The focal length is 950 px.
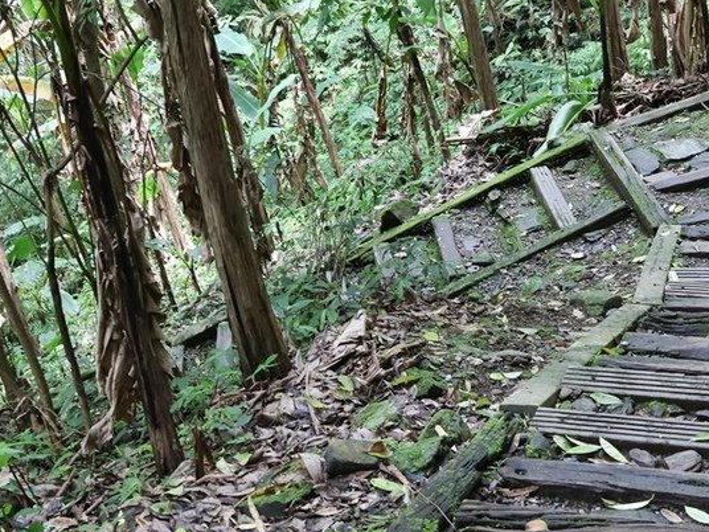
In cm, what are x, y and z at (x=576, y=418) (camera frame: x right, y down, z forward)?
(90, 62, 378)

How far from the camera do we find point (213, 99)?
450cm

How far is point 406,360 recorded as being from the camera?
184 inches

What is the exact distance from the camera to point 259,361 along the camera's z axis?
16.0 ft

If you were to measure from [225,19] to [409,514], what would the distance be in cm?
576

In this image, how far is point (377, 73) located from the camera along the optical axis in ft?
29.0

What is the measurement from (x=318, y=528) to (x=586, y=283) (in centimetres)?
276

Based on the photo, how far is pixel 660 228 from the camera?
5866 millimetres

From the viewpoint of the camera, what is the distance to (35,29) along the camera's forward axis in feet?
15.3

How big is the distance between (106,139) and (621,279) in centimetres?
309

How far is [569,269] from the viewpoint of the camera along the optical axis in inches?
231

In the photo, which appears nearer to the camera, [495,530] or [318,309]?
[495,530]

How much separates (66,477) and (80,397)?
40 centimetres

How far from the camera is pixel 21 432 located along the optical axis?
564cm

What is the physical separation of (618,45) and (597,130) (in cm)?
173

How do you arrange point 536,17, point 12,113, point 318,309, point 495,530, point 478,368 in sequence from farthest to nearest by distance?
point 536,17 → point 12,113 → point 318,309 → point 478,368 → point 495,530

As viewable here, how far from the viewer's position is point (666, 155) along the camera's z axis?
6.86 meters

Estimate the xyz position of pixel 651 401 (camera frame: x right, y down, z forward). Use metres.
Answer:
(1.25, 0.57, 3.93)

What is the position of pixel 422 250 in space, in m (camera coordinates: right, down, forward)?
(0.48, -0.10, 6.66)

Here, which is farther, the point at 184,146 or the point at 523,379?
the point at 184,146

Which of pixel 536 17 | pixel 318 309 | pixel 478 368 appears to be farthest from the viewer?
pixel 536 17

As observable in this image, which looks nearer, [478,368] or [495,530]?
[495,530]

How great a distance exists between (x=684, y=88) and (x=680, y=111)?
0.60m
